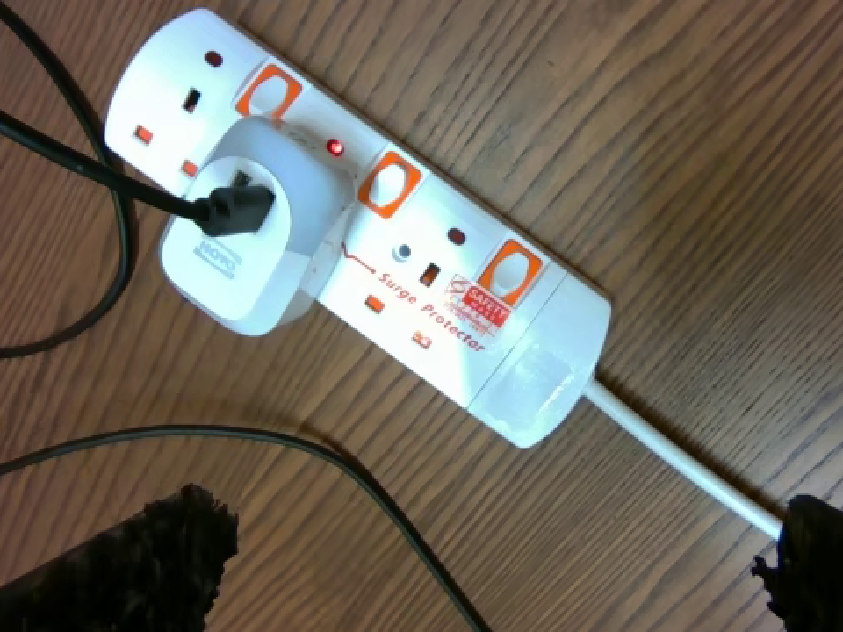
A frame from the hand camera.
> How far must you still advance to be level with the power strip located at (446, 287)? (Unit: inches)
4.8 in
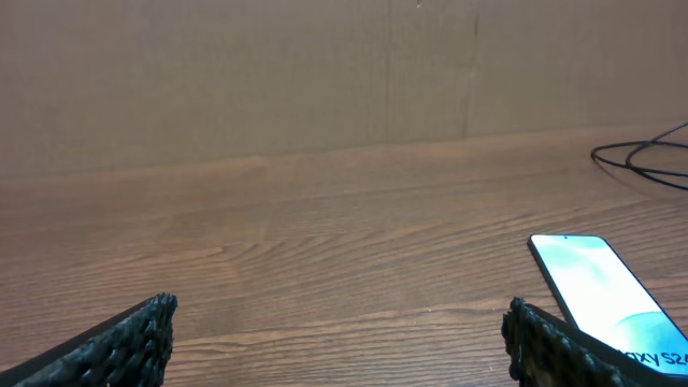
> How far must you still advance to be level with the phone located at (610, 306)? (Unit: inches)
5.8 in
